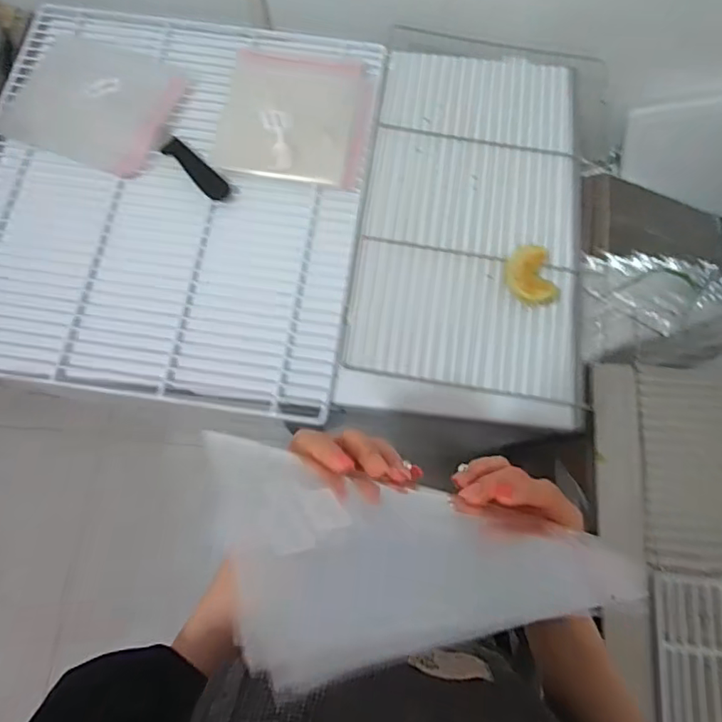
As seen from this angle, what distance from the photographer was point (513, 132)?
2.346ft

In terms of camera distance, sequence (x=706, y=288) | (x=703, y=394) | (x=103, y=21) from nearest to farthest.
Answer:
(x=703, y=394) → (x=103, y=21) → (x=706, y=288)

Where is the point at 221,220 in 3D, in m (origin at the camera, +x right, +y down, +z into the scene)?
(-0.181, -0.186, 0.688)

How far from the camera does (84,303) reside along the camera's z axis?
66.4 cm

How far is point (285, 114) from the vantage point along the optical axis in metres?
0.708

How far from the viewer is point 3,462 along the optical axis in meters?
1.407

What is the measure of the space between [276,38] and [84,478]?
1163 mm

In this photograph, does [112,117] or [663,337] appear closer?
[112,117]

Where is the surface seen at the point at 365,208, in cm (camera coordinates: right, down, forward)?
(0.7, -20.1, 68.3)

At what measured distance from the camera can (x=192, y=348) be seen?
0.655 m

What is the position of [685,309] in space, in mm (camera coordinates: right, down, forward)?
(676, -111, 1087)

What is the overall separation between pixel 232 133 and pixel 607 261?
2.766 feet

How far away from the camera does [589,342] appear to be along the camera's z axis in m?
1.168

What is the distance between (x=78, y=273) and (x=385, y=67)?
49.7 centimetres

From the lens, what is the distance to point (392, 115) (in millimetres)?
708

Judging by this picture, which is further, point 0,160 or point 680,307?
point 680,307

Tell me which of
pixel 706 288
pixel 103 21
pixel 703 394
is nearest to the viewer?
pixel 703 394

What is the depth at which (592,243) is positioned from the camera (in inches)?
45.22

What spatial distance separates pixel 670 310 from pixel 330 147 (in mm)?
813

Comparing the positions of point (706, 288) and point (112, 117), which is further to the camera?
point (706, 288)

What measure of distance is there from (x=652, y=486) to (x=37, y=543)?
1390 millimetres

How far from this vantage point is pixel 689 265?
43.03 inches

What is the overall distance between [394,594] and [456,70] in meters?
0.708
